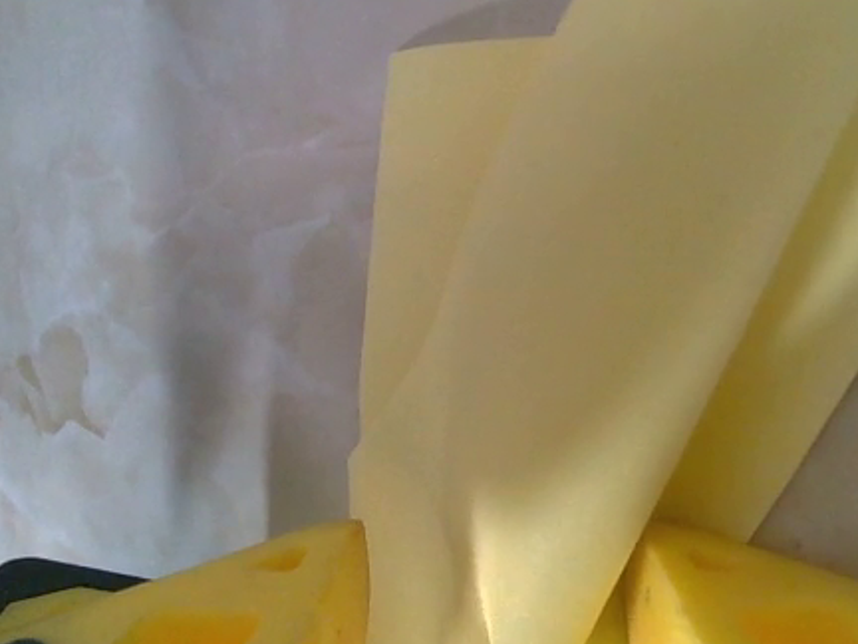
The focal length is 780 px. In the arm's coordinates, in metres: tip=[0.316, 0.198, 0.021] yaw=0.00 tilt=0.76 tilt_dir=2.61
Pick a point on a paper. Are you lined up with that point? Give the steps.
Paper: pixel (676, 201)
Where the gripper would land if lowered straight down: (514, 551)
Offset right in the picture ≈ 0.019 m
Offset up in the picture ≈ 0.042 m
Picture right, in the arm's axes = (cos(yaw), sin(yaw)) = (cos(0.00), sin(0.00)) = (1.000, 0.000)
Picture up, in the arm's axes = (-sin(yaw), cos(yaw)) = (0.000, 1.000)
Move = offset right × picture right + offset up × picture up = 0.019 × (1.000, 0.000) + 0.042 × (0.000, 1.000) = (0.019, 0.042) m
Goal = tip + move = (0.316, 0.198) + (0.019, 0.042) = (0.335, 0.240) m
Length of the move = √(0.019² + 0.042²) = 0.046 m
Lined up (within 0.02 m)? 0.046 ≥ 0.02, so no
